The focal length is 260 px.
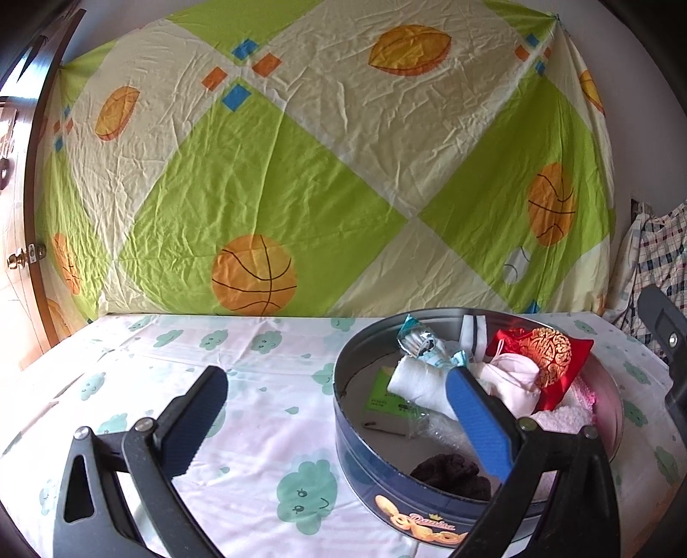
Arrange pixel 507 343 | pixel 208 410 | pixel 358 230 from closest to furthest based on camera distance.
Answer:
pixel 208 410 < pixel 507 343 < pixel 358 230

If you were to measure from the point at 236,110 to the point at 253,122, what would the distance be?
0.126 feet

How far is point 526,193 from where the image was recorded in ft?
1.14

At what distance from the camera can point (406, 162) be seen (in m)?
0.33

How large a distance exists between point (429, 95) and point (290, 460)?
18.88 inches

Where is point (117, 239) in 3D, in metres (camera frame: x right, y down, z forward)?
(-0.428, -0.106, 0.376)

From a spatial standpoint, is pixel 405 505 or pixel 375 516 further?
pixel 375 516

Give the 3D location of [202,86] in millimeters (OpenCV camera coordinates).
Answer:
(-217, -336, 285)

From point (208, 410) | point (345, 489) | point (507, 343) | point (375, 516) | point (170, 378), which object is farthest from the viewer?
point (170, 378)

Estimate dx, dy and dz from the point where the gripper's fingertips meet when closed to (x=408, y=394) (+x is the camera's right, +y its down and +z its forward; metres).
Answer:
(0.054, 0.040, 0.050)

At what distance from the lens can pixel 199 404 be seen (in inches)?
3.09

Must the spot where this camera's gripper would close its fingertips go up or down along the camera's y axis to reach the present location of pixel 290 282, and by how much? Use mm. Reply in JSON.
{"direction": "up", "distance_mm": 53}

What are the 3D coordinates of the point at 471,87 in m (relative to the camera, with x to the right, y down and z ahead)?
(0.215, -0.328, 0.279)

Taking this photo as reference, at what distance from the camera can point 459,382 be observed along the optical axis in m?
0.09

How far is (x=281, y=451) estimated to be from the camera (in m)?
0.19

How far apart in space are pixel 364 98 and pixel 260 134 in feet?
0.52

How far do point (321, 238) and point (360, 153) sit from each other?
0.450ft

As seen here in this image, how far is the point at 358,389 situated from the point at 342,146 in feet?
1.01

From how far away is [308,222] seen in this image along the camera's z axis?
0.36 metres

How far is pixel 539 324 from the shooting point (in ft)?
0.79

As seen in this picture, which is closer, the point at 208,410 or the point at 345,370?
the point at 208,410

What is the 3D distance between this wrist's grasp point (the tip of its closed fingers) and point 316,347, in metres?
0.23

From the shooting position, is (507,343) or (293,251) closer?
(507,343)

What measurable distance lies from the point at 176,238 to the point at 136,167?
0.17 meters

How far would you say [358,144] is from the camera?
323 millimetres

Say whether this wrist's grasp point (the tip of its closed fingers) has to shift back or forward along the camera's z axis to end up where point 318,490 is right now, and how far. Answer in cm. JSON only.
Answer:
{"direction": "forward", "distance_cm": 2.2}

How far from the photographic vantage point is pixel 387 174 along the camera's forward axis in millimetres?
339
